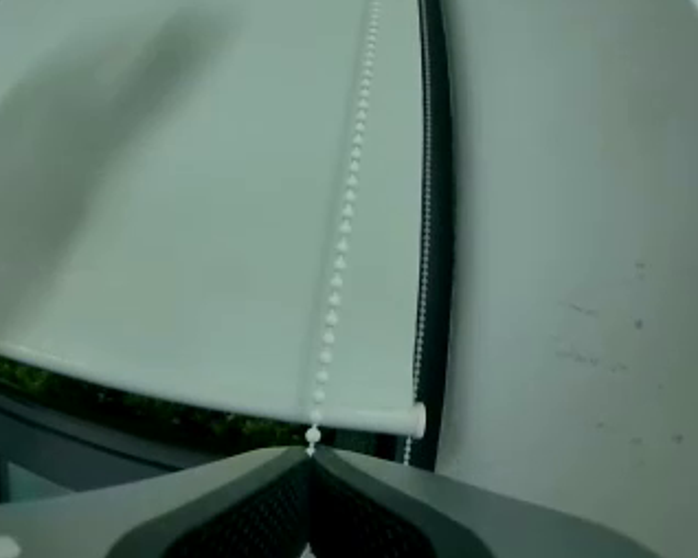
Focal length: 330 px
[request] Now find how far the surface at (106, 449) is from the surface at (42, 420).
Options: 14.5 cm | 9.0 cm
[reply] 9.0 cm
[request] Please tell me the depth of the surface at (106, 449) as seen from the camera.
Options: 57.1 cm | 26.4 cm
[reply] 26.4 cm
[request] does the camera sit more than 50 cm from the surface at (69, 449)
Options: No | Yes
[reply] No
[request] what is distance of the surface at (20, 427) to the camera
Options: 41.1 cm | 16.4 cm | 10.4 cm | 26.0 cm
[reply] 26.0 cm
